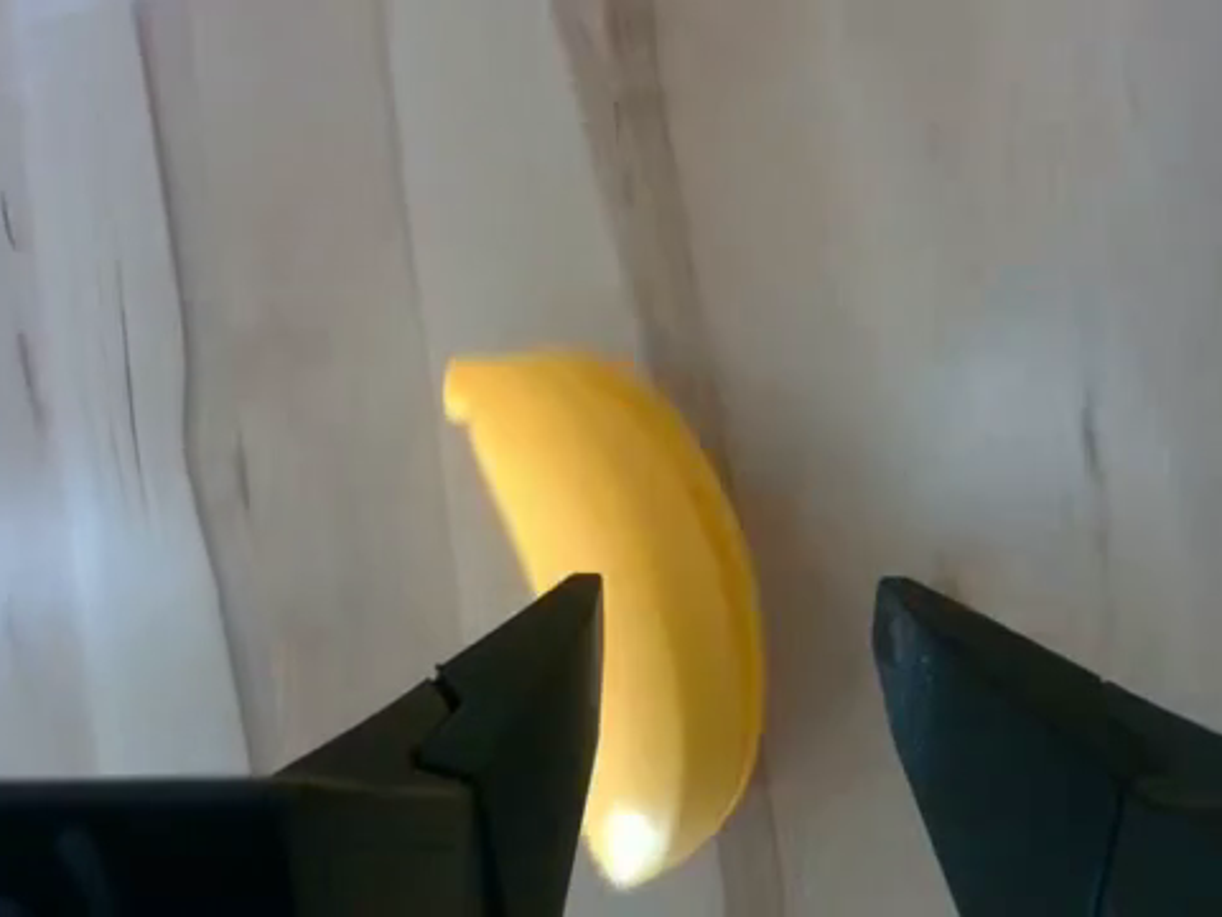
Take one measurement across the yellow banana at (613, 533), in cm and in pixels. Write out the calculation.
Actual size ≈ 8.5 cm
Endpoints: (553, 351), (712, 833)
Apparent size = √((712 − 553)² + (833 − 351)²) = 508 px
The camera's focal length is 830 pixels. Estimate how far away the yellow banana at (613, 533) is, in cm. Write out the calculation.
Distance from the camera = focal length × actual size ÷ apparent size = 830 × 8.5 ÷ 508 = 13.9 cm
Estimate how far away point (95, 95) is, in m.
0.177
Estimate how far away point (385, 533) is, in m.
0.166
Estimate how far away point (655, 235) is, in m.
0.157
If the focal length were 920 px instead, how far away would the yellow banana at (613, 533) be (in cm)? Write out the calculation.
Distance from the camera = focal length × actual size ÷ apparent size = 920 × 8.5 ÷ 508 = 15.4 cm
